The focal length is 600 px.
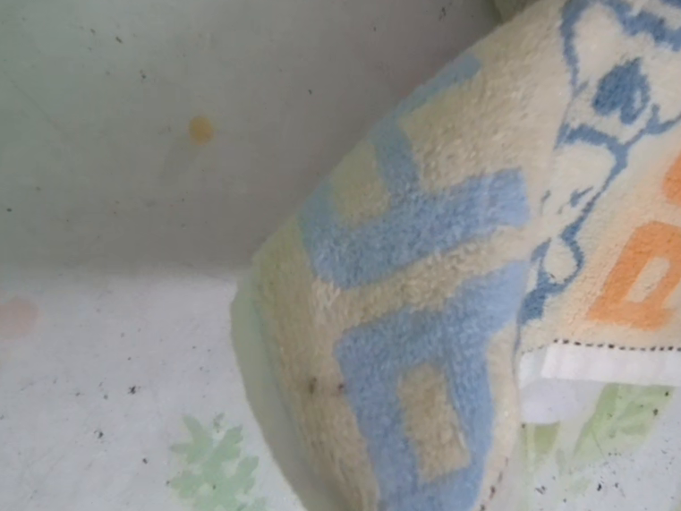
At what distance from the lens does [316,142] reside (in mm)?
158

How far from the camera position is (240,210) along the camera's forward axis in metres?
0.153

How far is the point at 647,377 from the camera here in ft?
0.661

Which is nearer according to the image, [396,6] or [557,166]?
[557,166]

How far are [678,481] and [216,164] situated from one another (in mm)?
200

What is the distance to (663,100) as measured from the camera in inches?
5.48

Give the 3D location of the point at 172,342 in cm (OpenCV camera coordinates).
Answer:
(-4.1, 2.0, 15.1)

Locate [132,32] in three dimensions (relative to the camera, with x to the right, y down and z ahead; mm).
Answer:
(-47, -47, 141)

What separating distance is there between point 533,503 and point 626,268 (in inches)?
3.14

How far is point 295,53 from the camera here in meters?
0.154

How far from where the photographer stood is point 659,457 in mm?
215

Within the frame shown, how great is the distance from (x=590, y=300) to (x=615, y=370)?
3.6 centimetres

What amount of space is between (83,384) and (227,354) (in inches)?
1.32

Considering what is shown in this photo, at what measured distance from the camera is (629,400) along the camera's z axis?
0.207 m

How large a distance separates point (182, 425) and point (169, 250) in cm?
4.2

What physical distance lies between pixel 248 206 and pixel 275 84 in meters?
0.029

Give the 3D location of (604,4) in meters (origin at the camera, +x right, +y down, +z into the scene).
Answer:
(0.056, -0.049, 0.125)

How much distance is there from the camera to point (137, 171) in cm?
14.4

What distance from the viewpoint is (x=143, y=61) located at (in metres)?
0.142

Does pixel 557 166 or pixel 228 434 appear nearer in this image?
pixel 557 166
